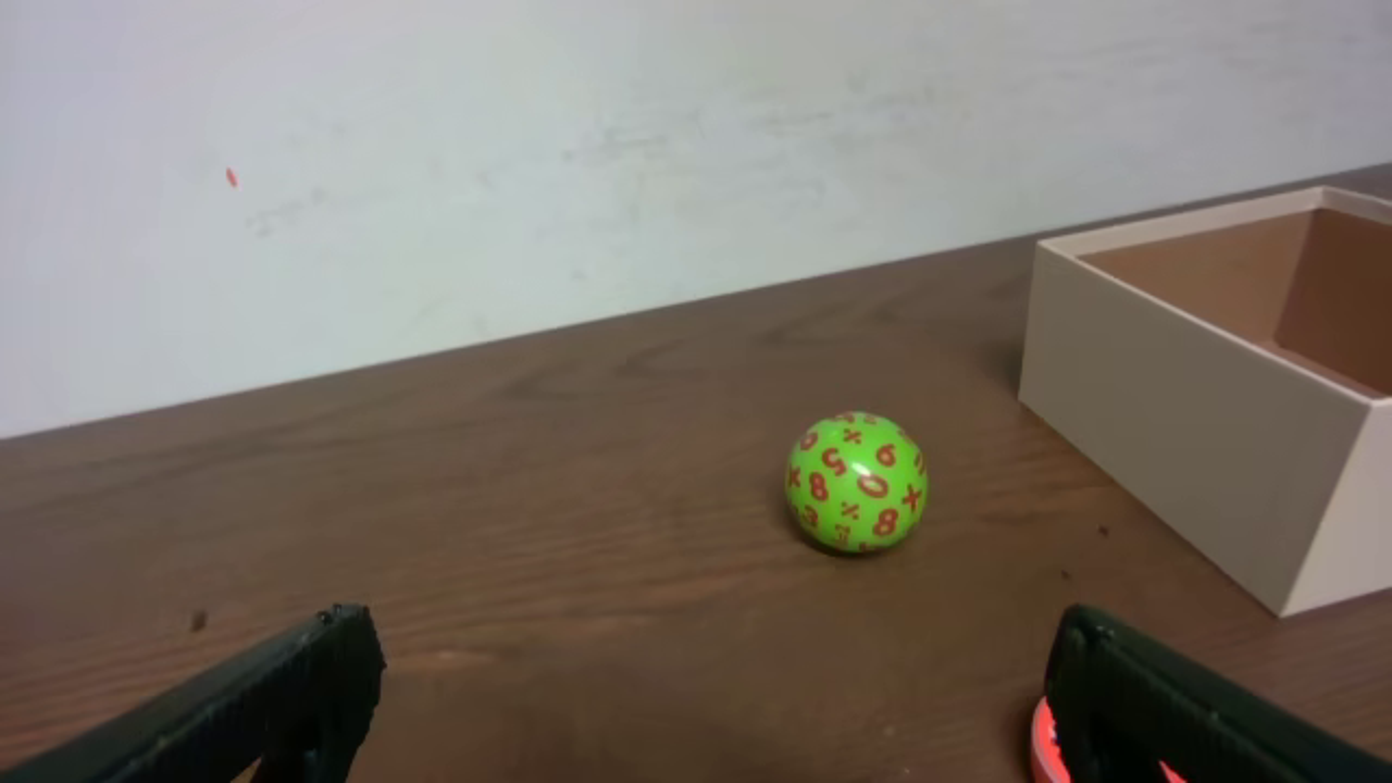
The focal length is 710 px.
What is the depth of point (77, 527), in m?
0.45
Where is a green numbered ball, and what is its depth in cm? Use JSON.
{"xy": [858, 470], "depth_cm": 30.9}
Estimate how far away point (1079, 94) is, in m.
0.60
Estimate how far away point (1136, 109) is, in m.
0.62
